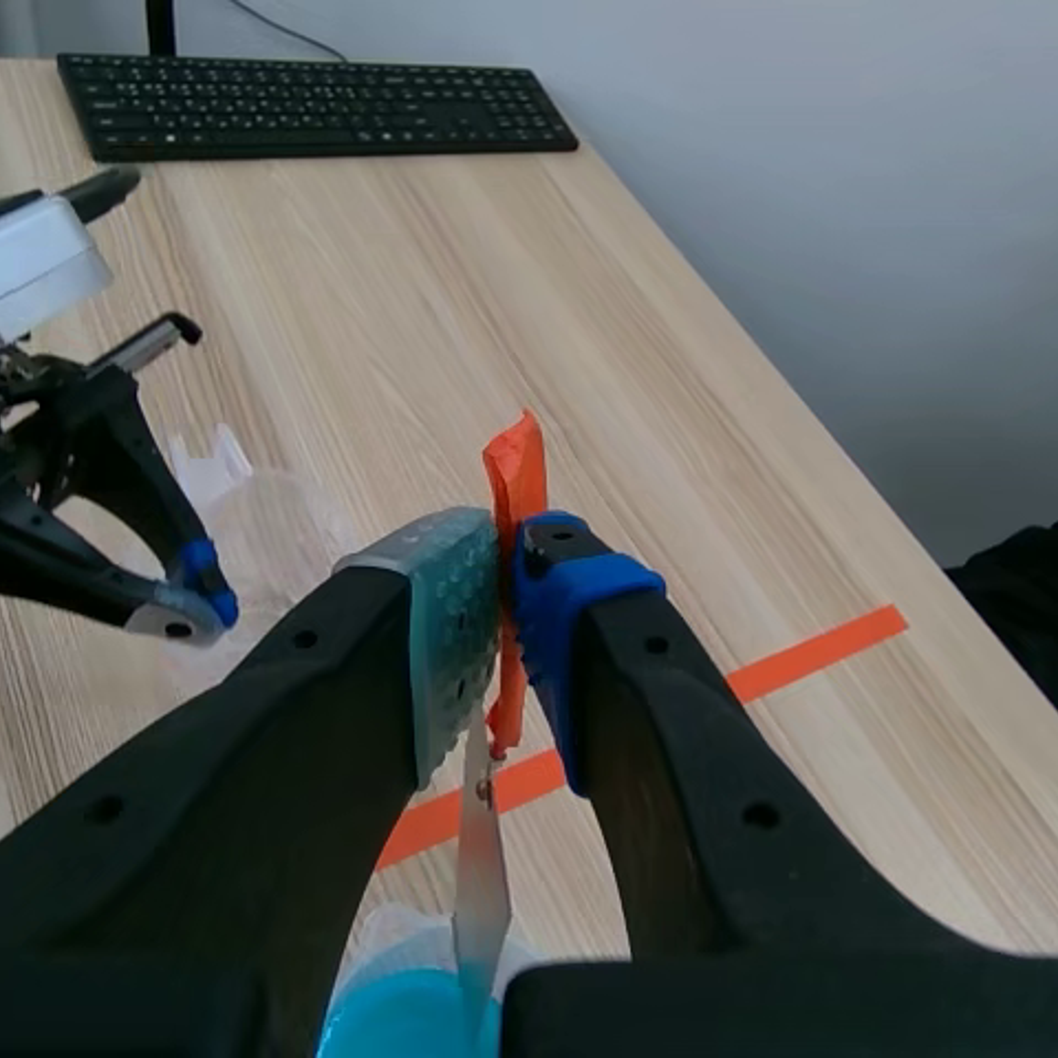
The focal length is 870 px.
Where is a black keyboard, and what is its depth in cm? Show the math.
Location: (316, 100)
Edge pixels: (74, 108), (548, 96)
Apparent span = sqrt((548 - 74)^2 + (108 - 96)^2) = 474 px
True span: about 40.7 cm
Depth = focal length * true span / apparent span = 870 * 40.7 / 474 = 74.7 cm
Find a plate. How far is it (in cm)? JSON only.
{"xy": [397, 1015], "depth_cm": 33.1}
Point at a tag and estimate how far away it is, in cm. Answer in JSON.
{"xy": [516, 474], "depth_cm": 12.3}
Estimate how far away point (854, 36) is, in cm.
77.1
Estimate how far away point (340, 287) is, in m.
0.603
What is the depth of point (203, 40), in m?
0.907
